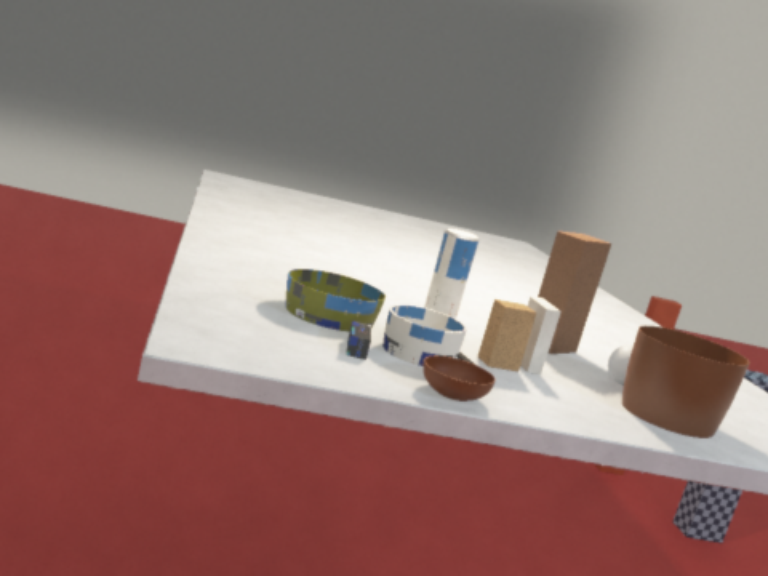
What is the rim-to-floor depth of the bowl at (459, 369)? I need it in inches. 1.0
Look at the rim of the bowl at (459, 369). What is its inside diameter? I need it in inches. 3.1
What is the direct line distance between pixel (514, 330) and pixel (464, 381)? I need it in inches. 8.0
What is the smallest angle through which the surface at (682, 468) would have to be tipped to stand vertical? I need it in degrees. 0
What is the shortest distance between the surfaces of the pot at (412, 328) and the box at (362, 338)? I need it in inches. 0.7
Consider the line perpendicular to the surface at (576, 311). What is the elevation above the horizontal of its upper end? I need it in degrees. 0
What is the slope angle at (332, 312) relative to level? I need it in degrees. 80
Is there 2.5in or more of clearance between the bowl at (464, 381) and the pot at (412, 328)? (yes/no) no
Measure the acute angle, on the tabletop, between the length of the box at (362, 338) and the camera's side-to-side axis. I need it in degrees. 89
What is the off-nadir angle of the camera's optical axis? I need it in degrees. 78
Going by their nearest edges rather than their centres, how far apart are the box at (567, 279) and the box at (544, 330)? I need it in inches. 3.1
